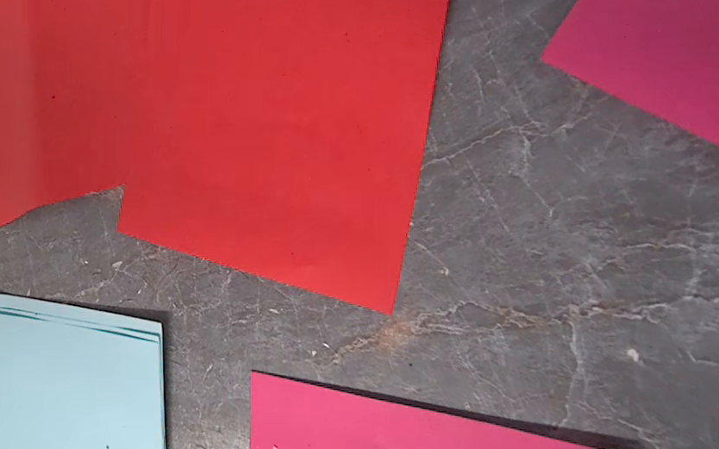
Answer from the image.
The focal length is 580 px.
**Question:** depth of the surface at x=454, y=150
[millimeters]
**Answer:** About 244 millimeters

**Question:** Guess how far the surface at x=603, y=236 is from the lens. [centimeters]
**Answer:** About 23.1 centimeters

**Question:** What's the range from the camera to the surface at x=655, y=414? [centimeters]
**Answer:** About 22.8 centimeters

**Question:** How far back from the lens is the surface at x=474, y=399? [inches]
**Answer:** About 9.6 inches

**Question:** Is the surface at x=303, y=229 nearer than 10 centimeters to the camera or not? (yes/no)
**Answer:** No

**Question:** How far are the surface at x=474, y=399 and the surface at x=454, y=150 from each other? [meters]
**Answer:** About 0.090 meters

